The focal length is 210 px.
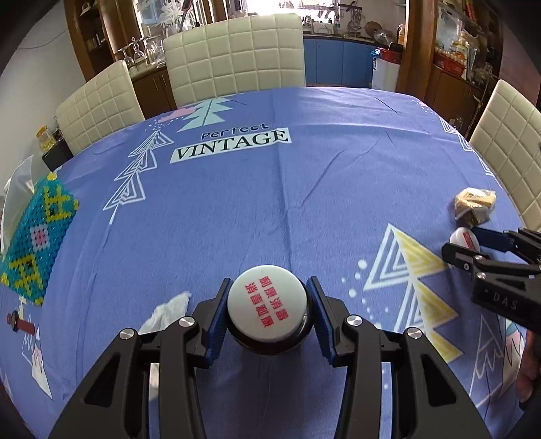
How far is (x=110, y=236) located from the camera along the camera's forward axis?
0.641 ft

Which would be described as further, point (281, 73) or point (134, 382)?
point (281, 73)

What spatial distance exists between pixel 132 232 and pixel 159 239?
0.046 m

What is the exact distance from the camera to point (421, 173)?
202 mm

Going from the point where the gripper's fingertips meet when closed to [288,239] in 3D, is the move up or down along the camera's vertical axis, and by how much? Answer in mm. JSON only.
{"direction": "up", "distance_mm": 26}

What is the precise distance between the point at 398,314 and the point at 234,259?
13.9cm

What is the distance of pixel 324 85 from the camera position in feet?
7.721

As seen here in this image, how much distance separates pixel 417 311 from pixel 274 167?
7.86 inches

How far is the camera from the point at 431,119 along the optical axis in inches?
11.37

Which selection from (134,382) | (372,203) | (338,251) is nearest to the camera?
(134,382)

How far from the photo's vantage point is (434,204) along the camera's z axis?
0.176m

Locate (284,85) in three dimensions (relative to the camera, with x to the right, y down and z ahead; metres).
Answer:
(0.041, -0.409, 0.486)

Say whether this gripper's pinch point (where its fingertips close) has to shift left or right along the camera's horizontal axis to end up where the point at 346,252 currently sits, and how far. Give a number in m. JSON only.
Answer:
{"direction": "right", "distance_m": 0.062}

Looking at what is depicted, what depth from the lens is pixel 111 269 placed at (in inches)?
6.72

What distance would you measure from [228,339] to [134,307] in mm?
94

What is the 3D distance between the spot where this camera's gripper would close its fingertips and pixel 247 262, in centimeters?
3.9

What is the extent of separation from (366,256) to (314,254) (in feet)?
0.144

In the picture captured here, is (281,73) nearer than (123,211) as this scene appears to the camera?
No

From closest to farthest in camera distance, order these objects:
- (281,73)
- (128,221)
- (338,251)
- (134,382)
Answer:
(134,382) → (338,251) → (128,221) → (281,73)

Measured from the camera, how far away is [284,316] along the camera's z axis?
67mm

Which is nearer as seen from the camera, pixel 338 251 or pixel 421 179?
pixel 338 251

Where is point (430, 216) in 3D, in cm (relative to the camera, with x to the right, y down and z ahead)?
(16.6, -1.3, 16.9)

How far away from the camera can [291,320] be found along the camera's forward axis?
0.217ft

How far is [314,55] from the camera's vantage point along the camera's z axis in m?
1.963

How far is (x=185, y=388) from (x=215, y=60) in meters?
0.653

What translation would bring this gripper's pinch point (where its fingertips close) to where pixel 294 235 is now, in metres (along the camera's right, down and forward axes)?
(0.021, -0.029, 0.043)

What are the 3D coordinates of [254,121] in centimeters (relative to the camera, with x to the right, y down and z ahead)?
(-2.5, -17.0, 29.3)
